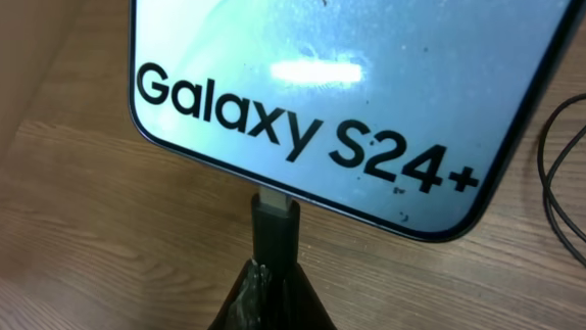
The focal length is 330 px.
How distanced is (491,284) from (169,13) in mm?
366

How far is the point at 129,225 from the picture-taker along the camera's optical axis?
497mm

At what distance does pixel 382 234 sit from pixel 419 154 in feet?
1.096

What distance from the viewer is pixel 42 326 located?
49.5cm

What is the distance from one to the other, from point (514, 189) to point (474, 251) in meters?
0.075

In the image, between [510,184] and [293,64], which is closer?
[293,64]

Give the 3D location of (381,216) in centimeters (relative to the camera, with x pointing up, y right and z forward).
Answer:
(-0.9, 1.6, 6.1)

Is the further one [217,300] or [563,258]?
[217,300]

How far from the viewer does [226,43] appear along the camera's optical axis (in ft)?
0.188

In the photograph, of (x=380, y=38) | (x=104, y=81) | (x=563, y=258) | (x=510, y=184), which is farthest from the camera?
(x=104, y=81)

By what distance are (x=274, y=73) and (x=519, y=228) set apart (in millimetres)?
360

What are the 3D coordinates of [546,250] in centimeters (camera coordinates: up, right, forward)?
(-8.0, 23.6, 31.6)

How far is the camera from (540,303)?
305 mm

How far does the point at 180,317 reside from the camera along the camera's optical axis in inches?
16.59

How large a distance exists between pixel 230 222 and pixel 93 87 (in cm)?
44.0

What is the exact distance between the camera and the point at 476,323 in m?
0.317

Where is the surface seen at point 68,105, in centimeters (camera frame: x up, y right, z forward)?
(12.0, -45.5, 64.9)

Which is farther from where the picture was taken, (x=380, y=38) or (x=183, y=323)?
(x=183, y=323)

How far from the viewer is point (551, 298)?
0.304 meters

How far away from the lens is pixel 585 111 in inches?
13.40

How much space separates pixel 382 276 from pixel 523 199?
6.27 inches

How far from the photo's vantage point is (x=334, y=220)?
39.2cm

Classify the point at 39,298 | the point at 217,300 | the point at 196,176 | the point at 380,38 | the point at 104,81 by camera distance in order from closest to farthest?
the point at 380,38, the point at 217,300, the point at 196,176, the point at 39,298, the point at 104,81
